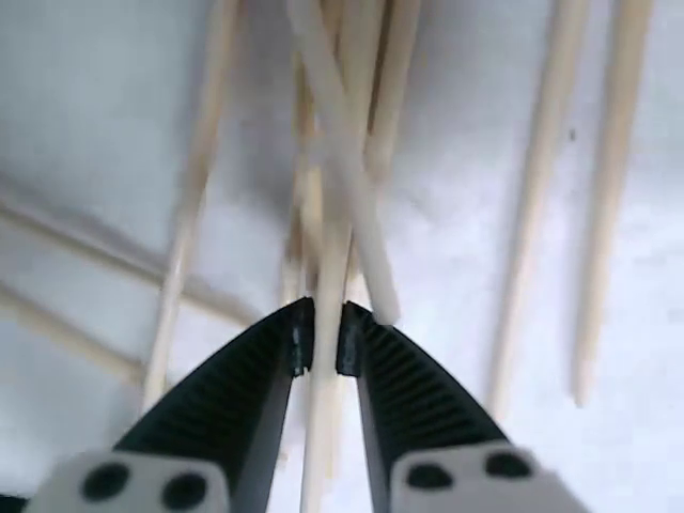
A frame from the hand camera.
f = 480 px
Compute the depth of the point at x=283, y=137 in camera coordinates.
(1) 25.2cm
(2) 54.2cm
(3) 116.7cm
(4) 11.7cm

(4)

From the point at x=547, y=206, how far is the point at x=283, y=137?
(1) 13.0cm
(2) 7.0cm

(2)

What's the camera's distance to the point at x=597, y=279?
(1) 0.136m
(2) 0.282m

(1)

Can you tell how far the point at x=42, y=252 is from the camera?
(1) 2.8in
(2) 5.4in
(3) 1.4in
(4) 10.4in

(2)

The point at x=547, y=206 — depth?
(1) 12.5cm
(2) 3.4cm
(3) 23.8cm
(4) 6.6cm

(1)

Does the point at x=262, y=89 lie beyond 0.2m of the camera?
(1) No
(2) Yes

(1)

